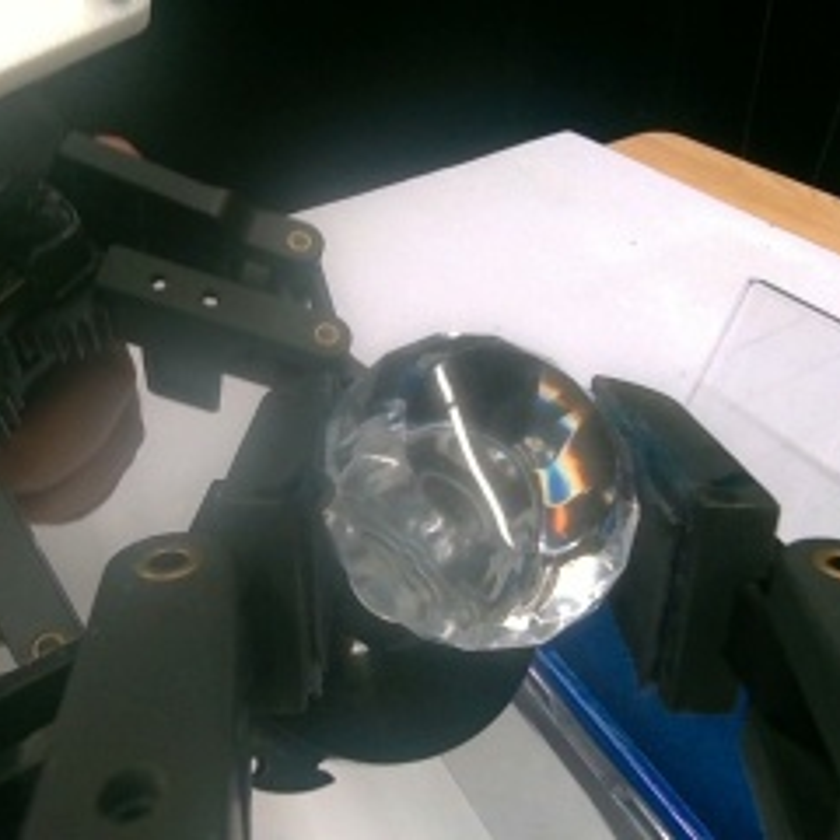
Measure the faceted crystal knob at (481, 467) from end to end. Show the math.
Real size ≈ 3.7 cm
Opposite edges: (481, 337), (481, 649)
Apparent size = 649 - 337 = 312 px
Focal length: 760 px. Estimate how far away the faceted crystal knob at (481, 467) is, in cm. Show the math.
Distance from the camera = focal length × real size / apparent size = 760 × 3.7 / 312 = 9.0 cm
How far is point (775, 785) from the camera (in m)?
0.067
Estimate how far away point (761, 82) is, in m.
1.331
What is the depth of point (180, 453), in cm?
34.2
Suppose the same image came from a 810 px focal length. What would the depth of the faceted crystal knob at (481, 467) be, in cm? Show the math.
Distance from the camera = focal length × real size / apparent size = 810 × 3.7 / 312 = 9.6 cm
